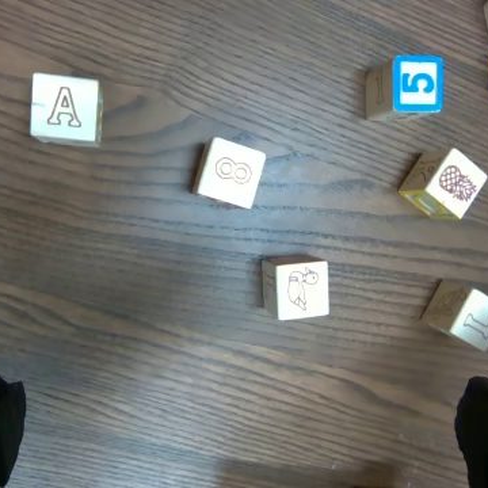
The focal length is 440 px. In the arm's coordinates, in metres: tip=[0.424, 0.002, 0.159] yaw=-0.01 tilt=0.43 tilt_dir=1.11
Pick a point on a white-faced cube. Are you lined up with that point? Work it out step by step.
White-faced cube: at (65, 96)
Where the gripper would land: (168, 282)
Error right in the image ≈ -0.050 m
Error up in the image ≈ 0.095 m
Image right, in the arm's axes = (cos(yaw), sin(yaw)) = (cos(-0.01), sin(-0.01)) = (1.000, -0.010)
Image up, in the arm's axes = (-sin(yaw), cos(yaw)) = (0.010, 1.000)
Move = error right × image right + error up × image up = -0.050 × (1.000, -0.010) + 0.095 × (0.010, 1.000) = (-0.049, 0.096) m
Target = tip + move = (0.424, 0.002) + (-0.049, 0.096) = (0.375, 0.098) m
Length of the move = √((-0.049)² + 0.096²) = 0.108 m
Lined up (within 0.02 m)? 0.108 ≥ 0.02, so no
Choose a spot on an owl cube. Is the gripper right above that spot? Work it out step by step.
Owl cube: at (445, 182)
Where the gripper would land: (168, 282)
Error right in the image ≈ 0.155 m
Error up in the image ≈ 0.059 m
Image right, in the arm's axes = (cos(yaw), sin(yaw)) = (cos(-0.01), sin(-0.01)) = (1.000, -0.010)
Image up, in the arm's axes = (-sin(yaw), cos(yaw)) = (0.010, 1.000)
Move = error right × image right + error up × image up = 0.155 × (1.000, -0.010) + 0.059 × (0.010, 1.000) = (0.156, 0.057) m
Target = tip + move = (0.424, 0.002) + (0.156, 0.057) = (0.580, 0.059) m
Length of the move = √(0.156² + 0.057²) = 0.166 m
Lined up (within 0.02 m)? 0.166 ≥ 0.02, so no
